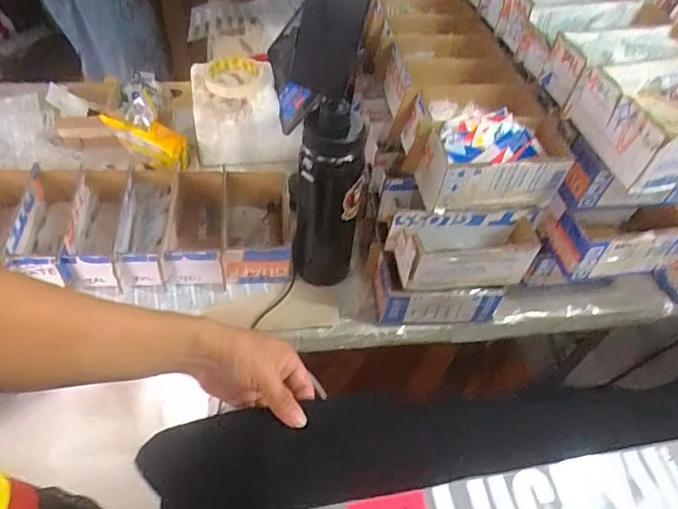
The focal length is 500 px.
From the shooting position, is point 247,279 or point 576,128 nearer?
point 576,128

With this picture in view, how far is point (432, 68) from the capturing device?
2.290 ft

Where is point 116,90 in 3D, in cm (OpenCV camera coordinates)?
(-40.6, -30.0, 92.0)

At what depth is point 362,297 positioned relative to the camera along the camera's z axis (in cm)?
70.4

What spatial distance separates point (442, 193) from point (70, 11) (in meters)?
1.479

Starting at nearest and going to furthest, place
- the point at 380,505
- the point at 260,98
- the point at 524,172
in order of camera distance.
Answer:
the point at 380,505
the point at 524,172
the point at 260,98

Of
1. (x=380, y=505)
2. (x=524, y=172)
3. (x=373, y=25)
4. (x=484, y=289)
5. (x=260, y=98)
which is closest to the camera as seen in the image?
(x=380, y=505)

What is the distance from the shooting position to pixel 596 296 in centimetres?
75.1

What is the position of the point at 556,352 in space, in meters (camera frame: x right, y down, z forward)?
(0.450, 0.202, 1.045)

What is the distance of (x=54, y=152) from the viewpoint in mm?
871

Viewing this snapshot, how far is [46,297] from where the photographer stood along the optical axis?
381mm

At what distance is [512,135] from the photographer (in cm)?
60.6

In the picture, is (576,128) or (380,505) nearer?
(380,505)

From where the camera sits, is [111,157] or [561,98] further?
[111,157]

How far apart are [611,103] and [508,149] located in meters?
0.114

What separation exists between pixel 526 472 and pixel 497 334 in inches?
11.78

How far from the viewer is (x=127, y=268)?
66.3 centimetres

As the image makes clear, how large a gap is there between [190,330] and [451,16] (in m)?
0.641

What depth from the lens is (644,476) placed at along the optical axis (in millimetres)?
447

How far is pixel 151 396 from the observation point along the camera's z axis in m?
0.950

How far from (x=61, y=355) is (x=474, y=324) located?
1.658 feet

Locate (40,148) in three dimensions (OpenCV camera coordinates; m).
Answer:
(-0.520, -0.186, 0.878)

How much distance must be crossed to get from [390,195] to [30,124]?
689mm
